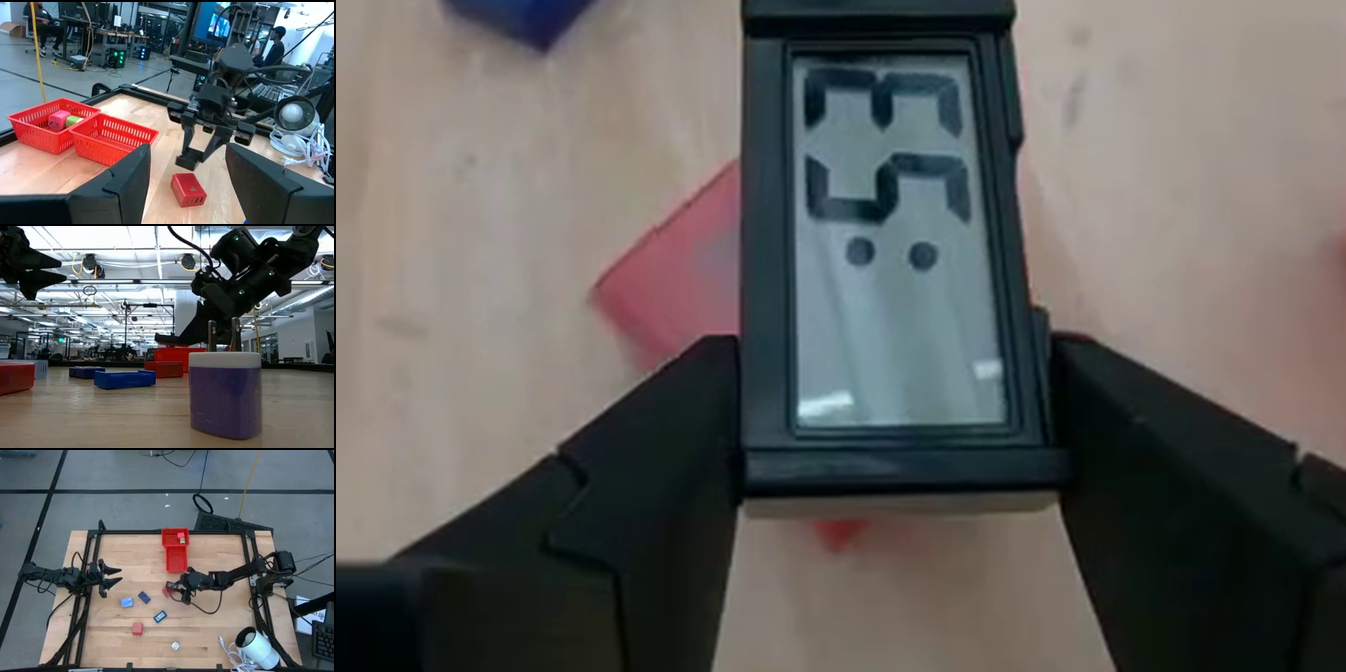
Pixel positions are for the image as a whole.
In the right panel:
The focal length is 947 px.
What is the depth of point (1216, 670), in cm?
6.9
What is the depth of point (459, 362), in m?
0.183
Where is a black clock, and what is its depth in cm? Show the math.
Location: (881, 243)
Edges: (742, 251), (1021, 251)
Size in the image = 1021 - 742 = 279 px
Real size ~ 3.1 cm
Depth = focal length * real size / size in the image = 947 * 3.1 / 279 = 10.5 cm
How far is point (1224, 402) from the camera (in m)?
0.165
